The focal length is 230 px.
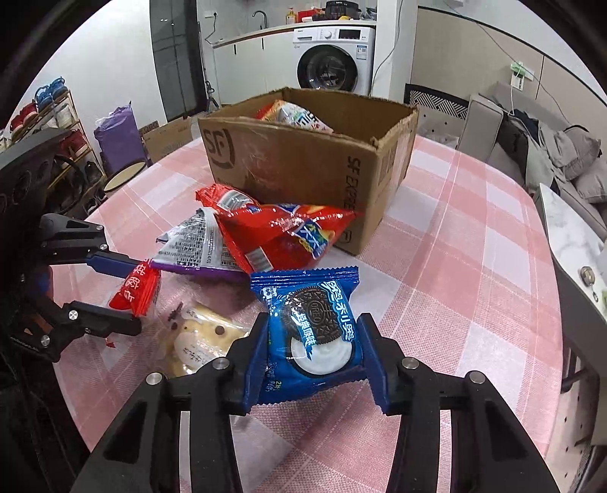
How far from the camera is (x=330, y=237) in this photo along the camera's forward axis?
0.559 ft

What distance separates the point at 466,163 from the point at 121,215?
2.108ft

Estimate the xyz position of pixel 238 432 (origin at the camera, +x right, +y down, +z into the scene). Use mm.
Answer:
(-52, 117, 123)

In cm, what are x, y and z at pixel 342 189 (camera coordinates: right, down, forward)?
(2.2, -5.5, 16.9)

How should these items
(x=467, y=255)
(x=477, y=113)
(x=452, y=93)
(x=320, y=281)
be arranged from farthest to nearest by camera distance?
(x=452, y=93) > (x=477, y=113) > (x=467, y=255) > (x=320, y=281)

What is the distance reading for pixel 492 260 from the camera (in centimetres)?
21.6

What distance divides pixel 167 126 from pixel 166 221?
4.687 feet

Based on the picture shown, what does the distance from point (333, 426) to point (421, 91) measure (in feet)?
7.283

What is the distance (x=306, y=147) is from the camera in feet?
0.521

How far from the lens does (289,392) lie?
3.79 inches

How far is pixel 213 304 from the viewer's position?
18.6 centimetres

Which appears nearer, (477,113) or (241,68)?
(477,113)

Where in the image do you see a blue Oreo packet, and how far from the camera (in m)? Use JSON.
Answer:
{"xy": [309, 330], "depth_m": 0.109}

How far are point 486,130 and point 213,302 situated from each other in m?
1.474

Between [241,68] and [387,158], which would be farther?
[241,68]

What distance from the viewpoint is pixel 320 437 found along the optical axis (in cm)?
12.4

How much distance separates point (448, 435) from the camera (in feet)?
0.375

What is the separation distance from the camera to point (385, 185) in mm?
189
